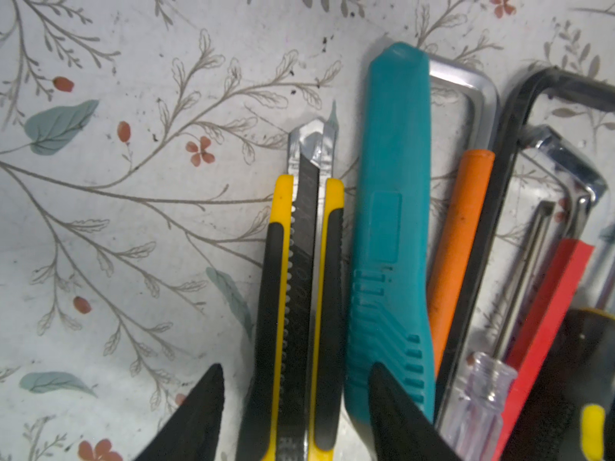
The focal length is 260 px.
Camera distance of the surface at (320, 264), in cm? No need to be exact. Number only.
10
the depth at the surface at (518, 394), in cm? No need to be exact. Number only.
11
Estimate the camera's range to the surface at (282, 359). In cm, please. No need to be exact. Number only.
10
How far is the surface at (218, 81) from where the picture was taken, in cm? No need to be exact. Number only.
11
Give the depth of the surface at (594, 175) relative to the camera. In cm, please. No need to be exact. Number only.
11
